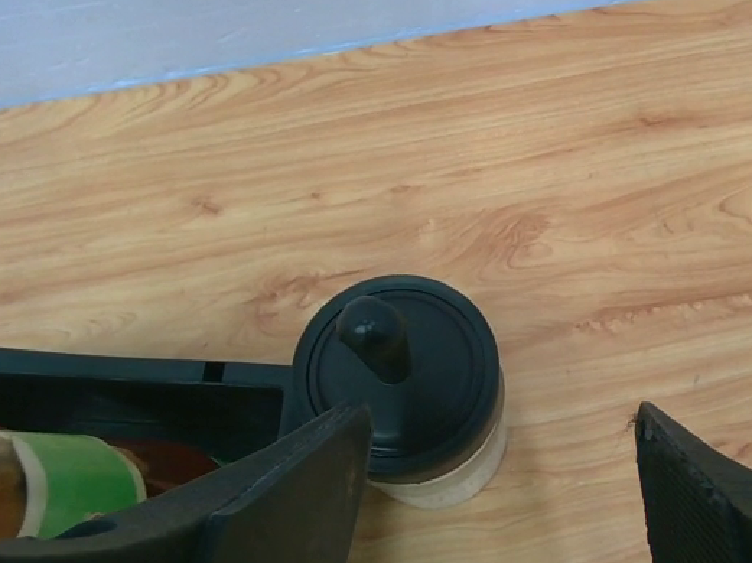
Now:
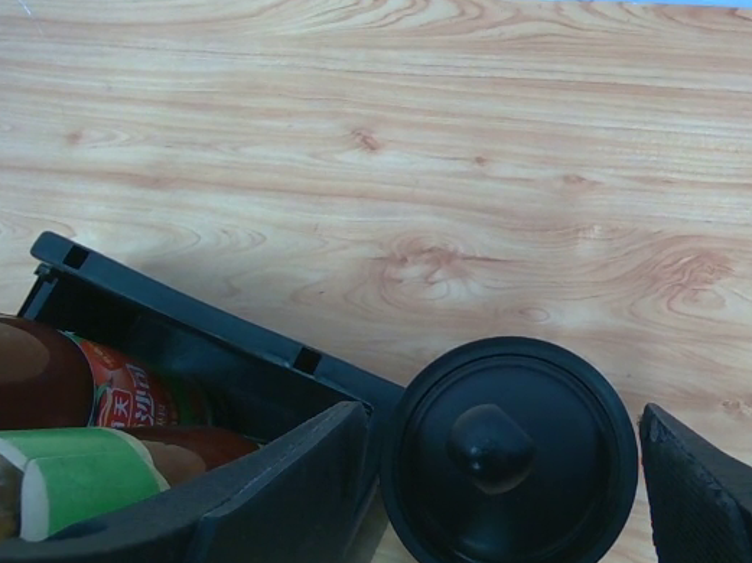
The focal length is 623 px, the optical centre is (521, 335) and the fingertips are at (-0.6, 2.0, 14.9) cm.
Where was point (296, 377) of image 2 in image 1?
[208, 389]
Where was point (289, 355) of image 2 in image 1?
[195, 375]
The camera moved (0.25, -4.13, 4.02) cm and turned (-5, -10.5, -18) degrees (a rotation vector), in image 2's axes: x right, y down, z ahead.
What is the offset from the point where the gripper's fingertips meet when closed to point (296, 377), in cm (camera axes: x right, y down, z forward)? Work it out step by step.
Match in image 1: (208, 389)
Lens distortion: small
Without the rotation = (208, 389) rotated by (5, 10.5, 18) degrees = (345, 258)
Shift in y = 258 - 377 = -119 px
Pixels from centre = 258 - 335 = -77 px
Depth = (focal length * move down - pixels from centre * move ahead) / shift = (623 * (-4.13) - (-77) * 4.02) / (-119) = (-2572.99 - (-309.54)) / (-119) = -2263.45 / (-119) = 19.0 cm
Right of the camera = (x - centre x) * depth / focal length = (296 - 521) * 19.0 / 623 = -6.9 cm
Down from the camera = (y - centre y) * depth / focal length = (377 - 335) * 19.0 / 623 = 1.3 cm
Offset = (right, down, depth) - fingertips = (-6.9, 1.3, 19.0) - (-0.6, 2.0, 14.9) = (-6.3, -0.7, 4.1) cm
Is that point where the fingertips would close? no
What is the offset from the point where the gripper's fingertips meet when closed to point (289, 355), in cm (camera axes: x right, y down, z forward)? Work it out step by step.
Match in image 1: (195, 375)
Lens distortion: small
Without the rotation = (195, 375) rotated by (5, 10.5, 18) degrees = (338, 242)
Shift in y = 242 - 355 = -113 px
Pixels from centre = 242 - 335 = -93 px
Depth = (focal length * move down - pixels from centre * move ahead) / shift = (623 * (-4.13) - (-93) * 4.02) / (-113) = (-2572.99 - (-373.86)) / (-113) = -2199.13 / (-113) = 19.5 cm
Right of the camera = (x - centre x) * depth / focal length = (289 - 521) * 19.5 / 623 = -7.3 cm
Down from the camera = (y - centre y) * depth / focal length = (355 - 335) * 19.5 / 623 = 0.6 cm
Offset = (right, down, depth) - fingertips = (-7.3, 0.6, 19.5) - (-0.6, 2.0, 14.9) = (-6.7, -1.4, 4.6) cm
Is that point where the fingertips would close? no
